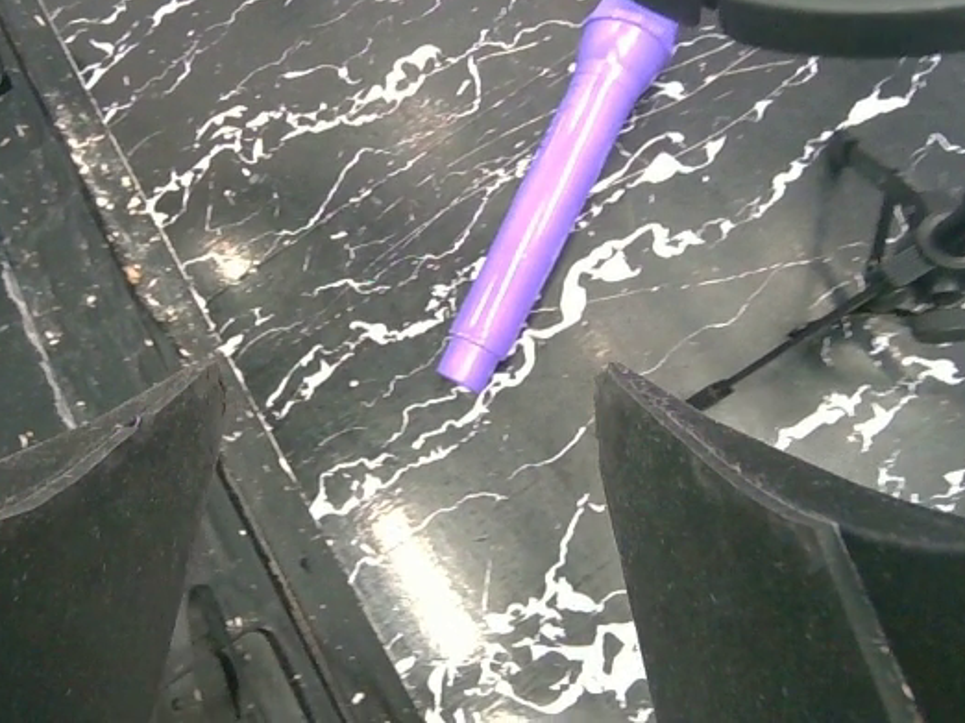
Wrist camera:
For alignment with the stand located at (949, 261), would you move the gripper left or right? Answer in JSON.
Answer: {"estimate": "right"}
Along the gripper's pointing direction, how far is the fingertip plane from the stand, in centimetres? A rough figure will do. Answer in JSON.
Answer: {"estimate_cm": 9}
